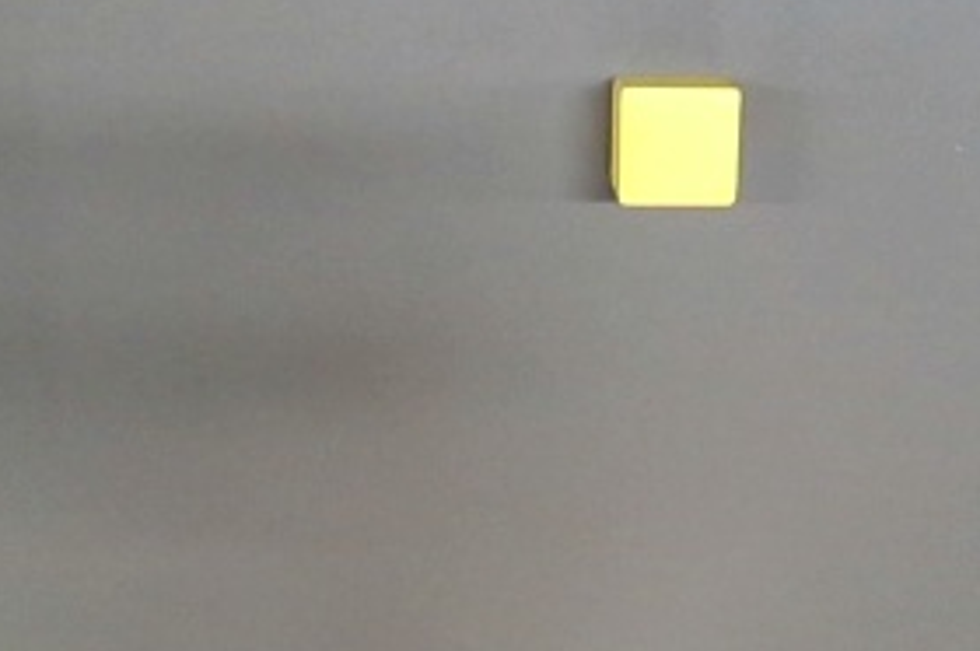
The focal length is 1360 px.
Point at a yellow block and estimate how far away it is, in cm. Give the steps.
Pixel: (670, 127)
Edge pixels: (614, 141), (740, 141)
Span in pixels = 740 − 614 = 126 px
Real span ≈ 5.2 cm
Distance from the camera = focal length × real span / span in pixels = 1360 × 5.2 / 126 = 56.1 cm
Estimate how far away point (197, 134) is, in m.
0.601
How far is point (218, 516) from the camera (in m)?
0.642
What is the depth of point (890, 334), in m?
0.625
